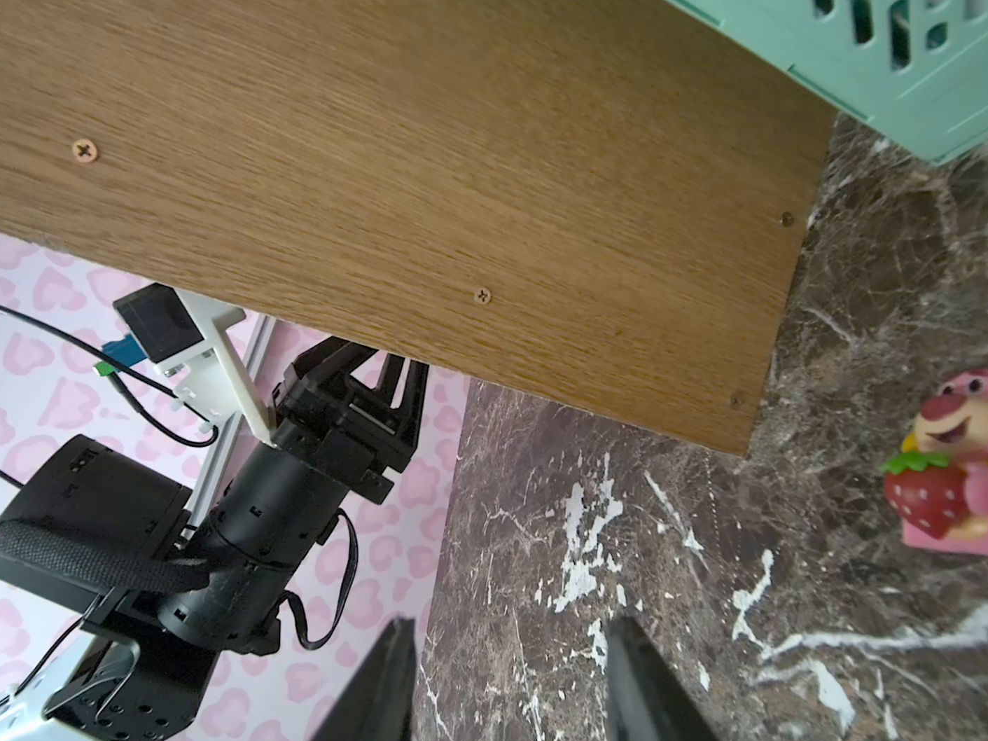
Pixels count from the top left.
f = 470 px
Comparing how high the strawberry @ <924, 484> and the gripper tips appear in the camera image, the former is higher.
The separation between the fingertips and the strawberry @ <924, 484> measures 13.5 cm.
